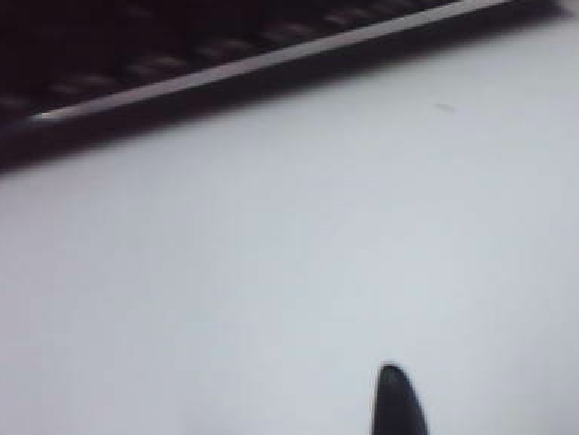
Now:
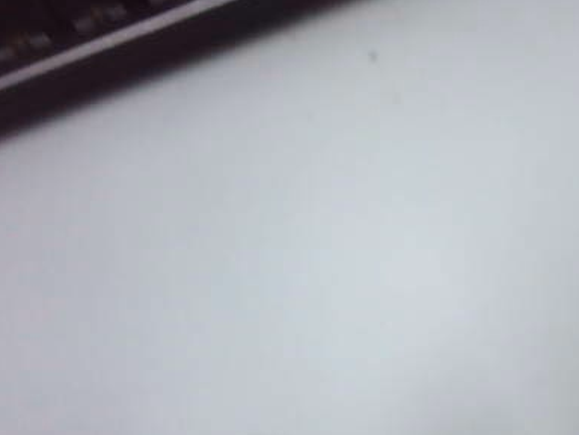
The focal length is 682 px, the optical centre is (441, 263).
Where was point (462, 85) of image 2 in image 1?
[520, 142]
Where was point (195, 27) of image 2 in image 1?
[298, 64]
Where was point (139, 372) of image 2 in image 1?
[229, 354]
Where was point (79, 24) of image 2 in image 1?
[205, 52]
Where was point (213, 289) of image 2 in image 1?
[295, 292]
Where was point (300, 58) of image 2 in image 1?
[382, 100]
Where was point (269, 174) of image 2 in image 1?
[348, 199]
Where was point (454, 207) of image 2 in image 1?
[504, 249]
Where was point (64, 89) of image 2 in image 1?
[181, 103]
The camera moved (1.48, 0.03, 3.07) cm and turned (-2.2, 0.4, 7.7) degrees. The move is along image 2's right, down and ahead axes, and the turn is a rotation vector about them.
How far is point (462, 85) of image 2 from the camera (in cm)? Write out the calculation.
In image 1: (520, 142)
Lens distortion: small
Without the rotation = (520, 142) rotated by (2.2, -0.4, -7.7) degrees = (497, 106)
Shift in x = 497 - 462 = 35 px
Pixels from centre = 497 - 441 = 56 px
Depth = (focal length × move right - pixels from centre × move ahead) / shift = (682 × 1.48 - 56 × 3.07) / 35 = (1009.36 - 171.92) / 35 = 837.44 / 35 = 23.9 cm
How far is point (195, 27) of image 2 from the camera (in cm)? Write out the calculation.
In image 1: (298, 64)
Lens distortion: small
Without the rotation = (298, 64) rotated by (2.2, -0.4, -7.7) degrees = (264, 57)
Shift in x = 264 - 195 = 69 px
Pixels from centre = 264 - 441 = -177 px
Depth = (focal length × move right - pixels from centre × move ahead) / shift = (682 × 1.48 - (-177) × 3.07) / 69 = (1009.36 - (-543.39)) / 69 = 1552.75 / 69 = 22.5 cm
